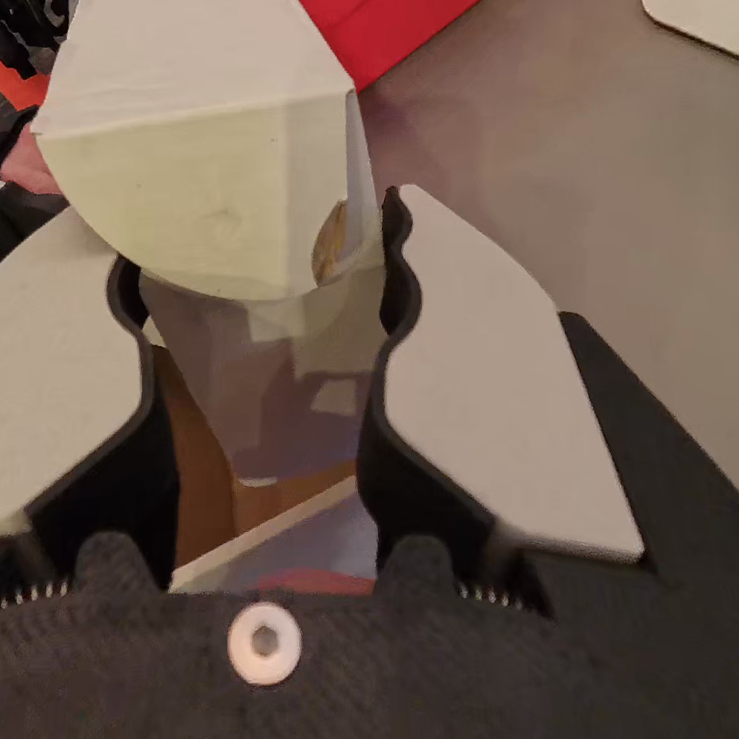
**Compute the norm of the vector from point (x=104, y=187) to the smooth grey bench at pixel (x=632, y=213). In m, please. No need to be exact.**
0.21 m

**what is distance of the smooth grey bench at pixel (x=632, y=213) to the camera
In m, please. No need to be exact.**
0.24 m

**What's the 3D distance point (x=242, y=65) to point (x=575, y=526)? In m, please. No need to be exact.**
0.08 m

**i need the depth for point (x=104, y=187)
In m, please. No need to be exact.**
0.09 m

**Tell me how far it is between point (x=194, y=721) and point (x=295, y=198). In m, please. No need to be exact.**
0.07 m

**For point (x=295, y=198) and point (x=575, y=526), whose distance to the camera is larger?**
point (x=295, y=198)

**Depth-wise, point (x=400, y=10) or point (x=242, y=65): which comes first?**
point (x=242, y=65)

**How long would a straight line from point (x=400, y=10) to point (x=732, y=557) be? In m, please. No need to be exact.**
0.32 m

